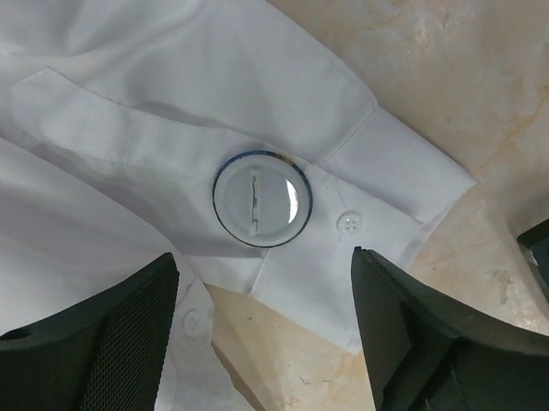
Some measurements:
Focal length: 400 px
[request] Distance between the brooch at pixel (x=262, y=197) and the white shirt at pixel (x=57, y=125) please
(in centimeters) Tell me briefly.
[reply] 8.6 cm or so.
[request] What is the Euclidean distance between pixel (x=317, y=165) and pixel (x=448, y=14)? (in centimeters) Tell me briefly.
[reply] My estimate is 7.5 cm.
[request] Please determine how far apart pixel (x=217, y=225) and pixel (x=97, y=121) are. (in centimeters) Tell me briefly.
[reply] Roughly 6.5 cm.
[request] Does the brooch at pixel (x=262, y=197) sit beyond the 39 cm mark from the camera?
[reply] no
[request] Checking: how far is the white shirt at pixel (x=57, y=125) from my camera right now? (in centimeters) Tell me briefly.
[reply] I'd say 15.4 cm.
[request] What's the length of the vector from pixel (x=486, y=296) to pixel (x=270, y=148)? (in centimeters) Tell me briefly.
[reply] About 12.8 cm apart.
